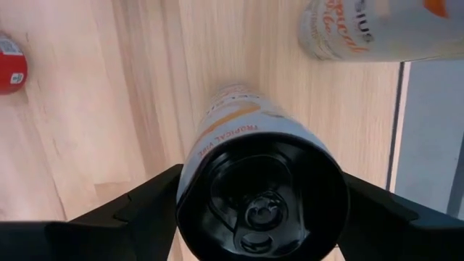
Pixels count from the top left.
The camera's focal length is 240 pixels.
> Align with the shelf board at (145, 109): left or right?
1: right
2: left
2: left
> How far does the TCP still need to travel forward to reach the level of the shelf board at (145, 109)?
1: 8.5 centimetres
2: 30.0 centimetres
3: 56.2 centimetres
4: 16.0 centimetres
4: 16.0 centimetres
